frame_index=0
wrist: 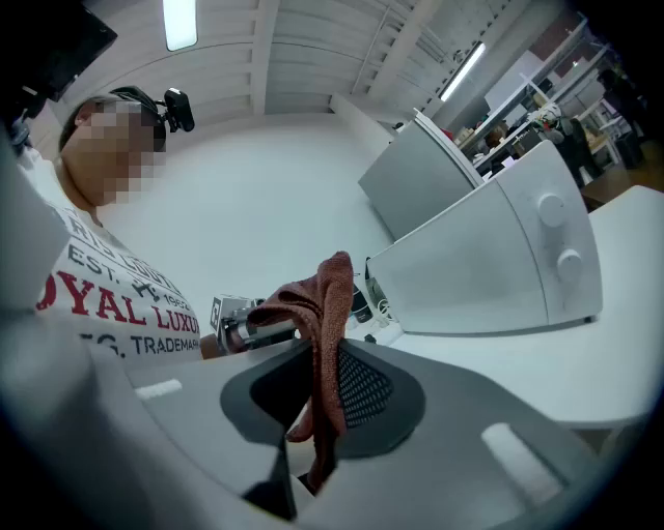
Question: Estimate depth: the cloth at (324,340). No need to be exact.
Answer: About 9 centimetres

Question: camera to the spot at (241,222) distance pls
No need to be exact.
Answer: About 81 centimetres

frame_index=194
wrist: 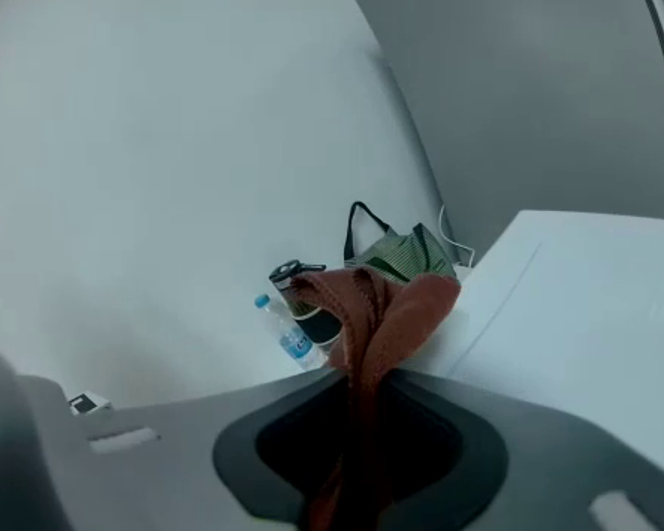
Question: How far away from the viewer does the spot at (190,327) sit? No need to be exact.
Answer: About 47 centimetres

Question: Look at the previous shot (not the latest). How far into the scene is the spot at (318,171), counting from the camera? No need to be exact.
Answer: About 109 centimetres

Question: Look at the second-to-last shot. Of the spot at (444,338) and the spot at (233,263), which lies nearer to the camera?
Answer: The spot at (444,338)

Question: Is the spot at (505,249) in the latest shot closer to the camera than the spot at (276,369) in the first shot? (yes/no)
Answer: No

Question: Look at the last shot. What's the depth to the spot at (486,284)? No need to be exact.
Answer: About 15 centimetres

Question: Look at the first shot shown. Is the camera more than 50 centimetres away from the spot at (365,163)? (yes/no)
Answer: Yes

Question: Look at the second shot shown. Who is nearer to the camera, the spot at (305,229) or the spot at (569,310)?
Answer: The spot at (569,310)

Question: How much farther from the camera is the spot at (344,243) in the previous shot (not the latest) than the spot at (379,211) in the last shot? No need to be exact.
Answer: 36 centimetres

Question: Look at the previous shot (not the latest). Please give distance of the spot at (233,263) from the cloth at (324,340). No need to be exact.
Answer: About 81 centimetres

